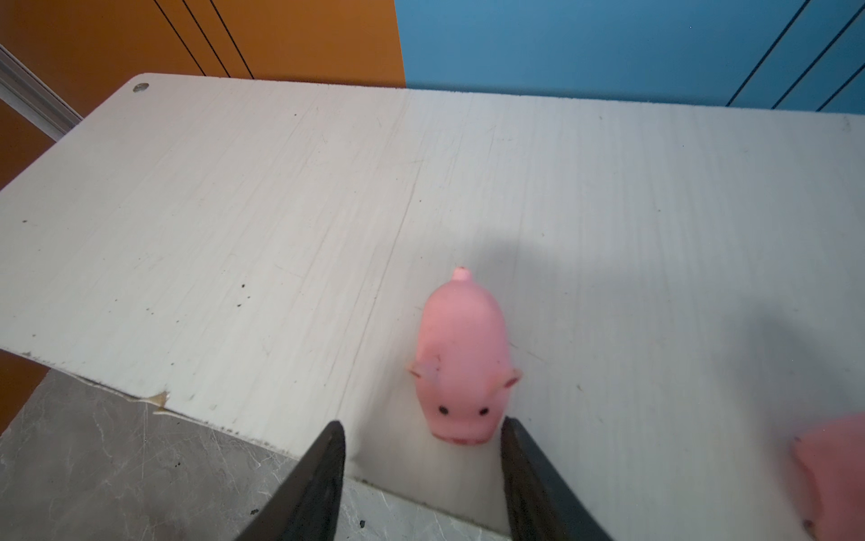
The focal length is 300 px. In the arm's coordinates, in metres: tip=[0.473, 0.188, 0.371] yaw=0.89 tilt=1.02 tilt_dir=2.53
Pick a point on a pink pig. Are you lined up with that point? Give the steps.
Pink pig: at (463, 361)
Spot straight below the gripper: (421, 437)
Error right in the picture ≈ 0.014 m
Error up in the picture ≈ 0.016 m
Picture right, in the arm's axes = (cos(yaw), sin(yaw)) = (cos(0.89), sin(0.89)) = (0.629, 0.777)
Picture up, in the arm's axes = (-sin(yaw), cos(yaw)) = (-0.777, 0.629)
Move = error right * picture right + error up * picture up = 0.014 * (0.629, 0.777) + 0.016 * (-0.777, 0.629) = (-0.004, 0.021) m
Target = tip + move = (0.473, 0.188) + (-0.004, 0.021) = (0.469, 0.209) m
Length of the move = sqrt((-0.004)^2 + 0.021^2) = 0.021 m
Lined up (within 0.02 m)? 0.021 >= 0.02, so no
